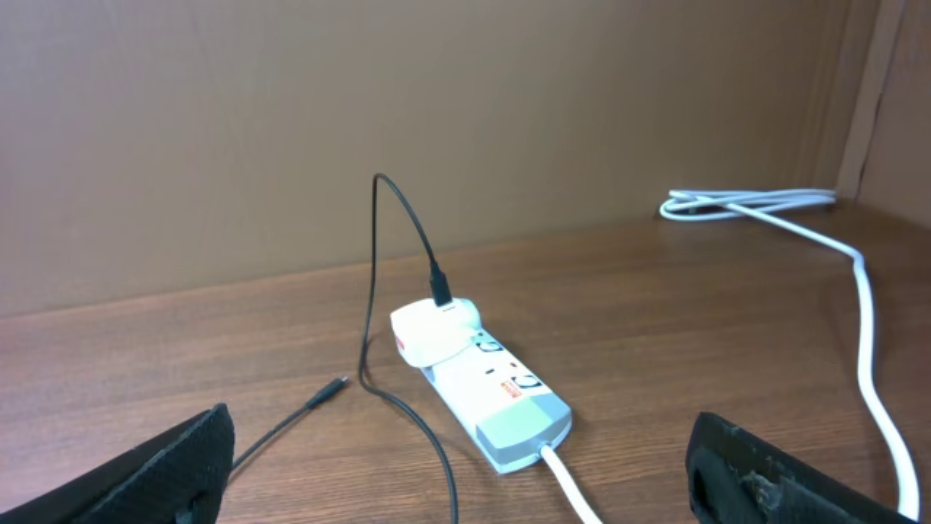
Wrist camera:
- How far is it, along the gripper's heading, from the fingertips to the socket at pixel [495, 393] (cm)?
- ~19.5cm
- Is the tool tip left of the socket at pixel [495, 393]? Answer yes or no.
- Yes
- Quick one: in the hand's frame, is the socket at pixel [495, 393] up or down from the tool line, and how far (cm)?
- 15.4cm down
